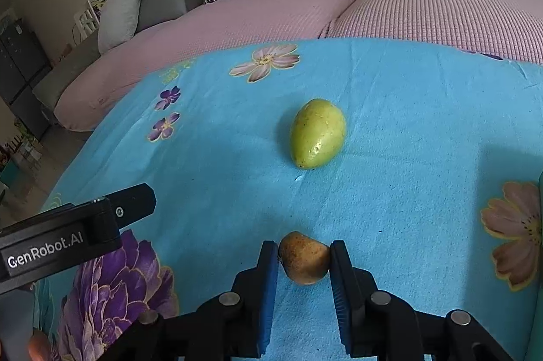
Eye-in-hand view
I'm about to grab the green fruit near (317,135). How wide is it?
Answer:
35 millimeters
